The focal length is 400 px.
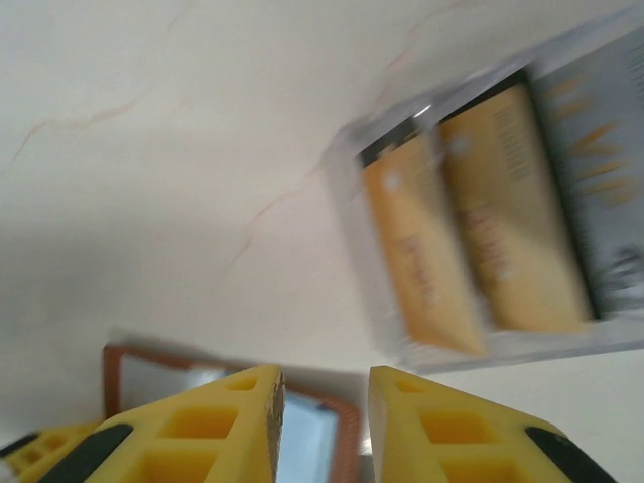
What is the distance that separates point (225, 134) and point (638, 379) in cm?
23.3

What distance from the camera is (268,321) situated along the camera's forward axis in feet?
0.715

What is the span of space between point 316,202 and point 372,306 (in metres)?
0.061

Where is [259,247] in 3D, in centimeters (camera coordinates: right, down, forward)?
(-3.4, 0.3, 21.6)

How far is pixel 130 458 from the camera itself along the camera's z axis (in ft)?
0.183

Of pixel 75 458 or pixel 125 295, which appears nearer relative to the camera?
pixel 75 458

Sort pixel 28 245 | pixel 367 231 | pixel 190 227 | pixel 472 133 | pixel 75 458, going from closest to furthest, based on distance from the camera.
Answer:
pixel 75 458 < pixel 472 133 < pixel 367 231 < pixel 190 227 < pixel 28 245

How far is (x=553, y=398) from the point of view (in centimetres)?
18.7

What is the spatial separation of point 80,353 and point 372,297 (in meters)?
0.191

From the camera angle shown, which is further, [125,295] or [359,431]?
[125,295]

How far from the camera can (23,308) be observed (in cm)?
25.7

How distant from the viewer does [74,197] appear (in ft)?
0.793

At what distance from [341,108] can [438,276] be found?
9.9 centimetres

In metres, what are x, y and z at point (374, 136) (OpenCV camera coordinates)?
(0.025, -0.050, 0.188)

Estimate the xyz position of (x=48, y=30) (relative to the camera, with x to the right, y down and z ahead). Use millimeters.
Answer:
(-166, -128, 238)

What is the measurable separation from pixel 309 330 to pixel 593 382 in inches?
5.39

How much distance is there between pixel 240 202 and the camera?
216 mm

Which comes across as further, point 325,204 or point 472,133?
point 325,204

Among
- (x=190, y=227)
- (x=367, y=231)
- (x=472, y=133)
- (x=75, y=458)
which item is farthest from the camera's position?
(x=190, y=227)

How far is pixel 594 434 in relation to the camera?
18.4cm

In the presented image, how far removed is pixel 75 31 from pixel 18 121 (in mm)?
68

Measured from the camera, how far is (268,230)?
0.702 ft

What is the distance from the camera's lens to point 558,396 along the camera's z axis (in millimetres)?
186
